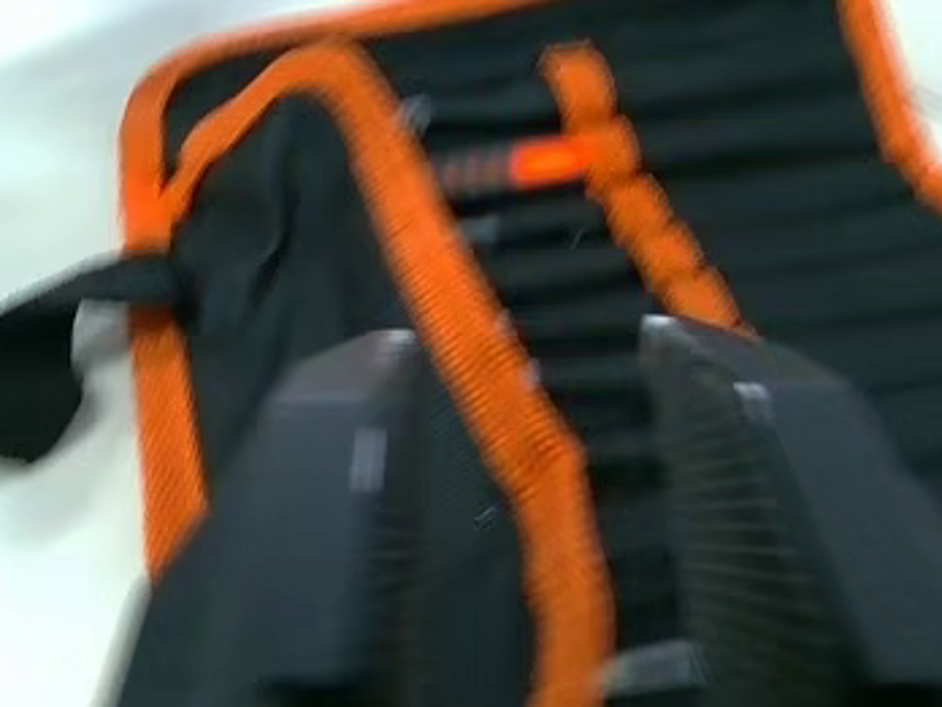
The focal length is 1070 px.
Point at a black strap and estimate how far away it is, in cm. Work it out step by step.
Pixel: (6, 394)
Edges: (0, 311), (82, 386)
Size in the image = sqrt((82 - 0)^2 + (386 - 311)^2) = 111 px
Real size: about 1.8 cm
Depth = focal length * real size / size in the image = 1070 * 1.8 / 111 = 17.4 cm
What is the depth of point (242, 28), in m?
0.262
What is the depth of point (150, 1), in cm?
27.1
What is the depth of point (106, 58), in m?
0.253
